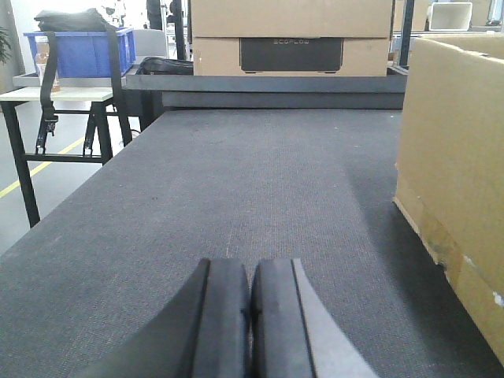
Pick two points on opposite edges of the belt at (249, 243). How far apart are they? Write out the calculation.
Real size: about 44.0 cm
Endpoints: (16, 243), (420, 243)
Size in the image = 420 - 16 = 404 px
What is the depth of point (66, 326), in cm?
31.3
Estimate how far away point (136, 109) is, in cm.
147.2
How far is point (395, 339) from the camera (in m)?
0.298
